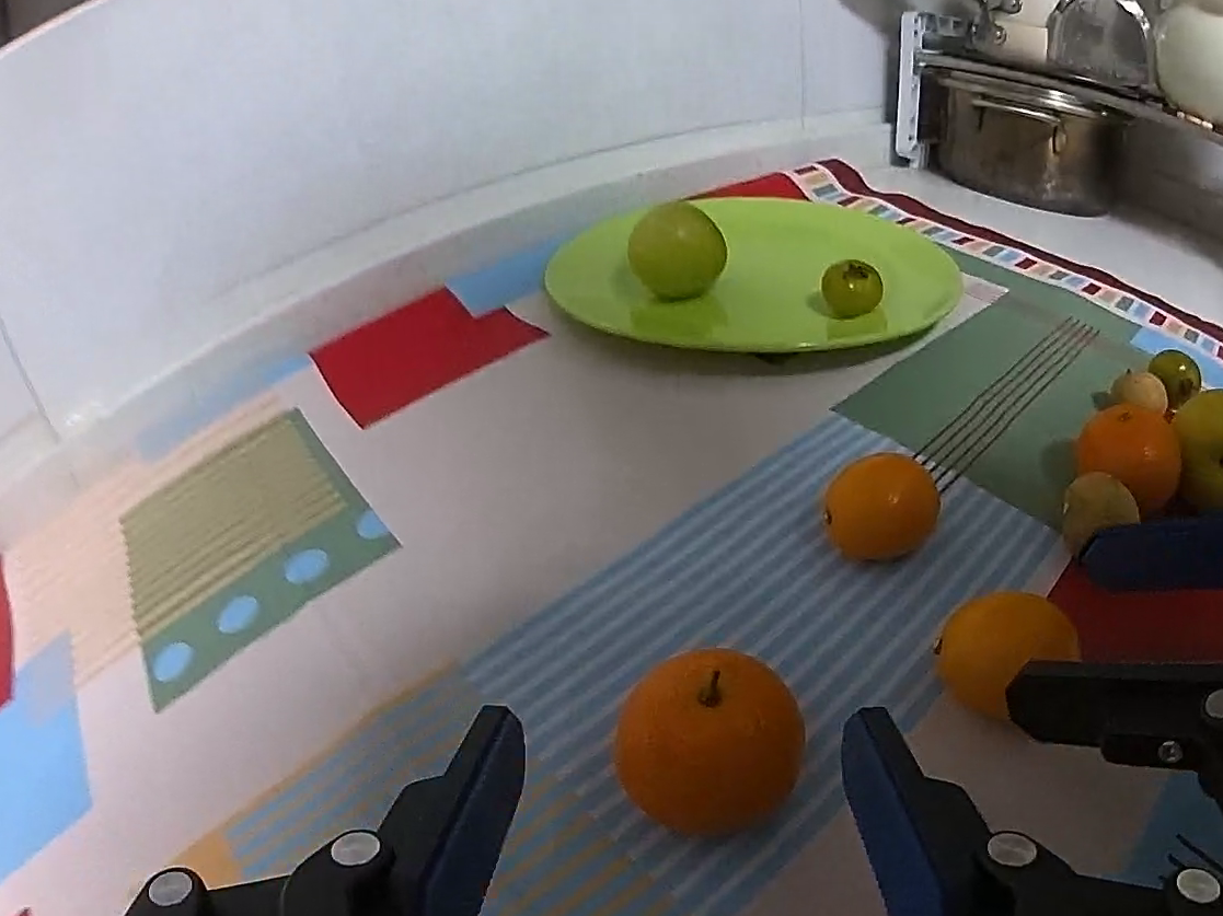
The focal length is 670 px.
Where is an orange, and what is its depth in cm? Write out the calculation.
Pixel: (711, 730)
Edges: (614, 742), (804, 742)
Apparent size = 804 - 614 = 190 px
Real size ~ 3.9 cm
Distance from the camera = focal length * real size / apparent size = 670 * 3.9 / 190 = 13.8 cm
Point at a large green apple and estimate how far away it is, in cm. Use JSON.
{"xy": [1222, 429], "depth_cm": 17.9}
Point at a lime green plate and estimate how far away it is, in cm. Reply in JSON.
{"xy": [765, 305], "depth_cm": 32.1}
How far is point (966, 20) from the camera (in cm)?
50.6
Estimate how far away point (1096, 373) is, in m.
0.28
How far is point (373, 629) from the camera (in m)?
0.19
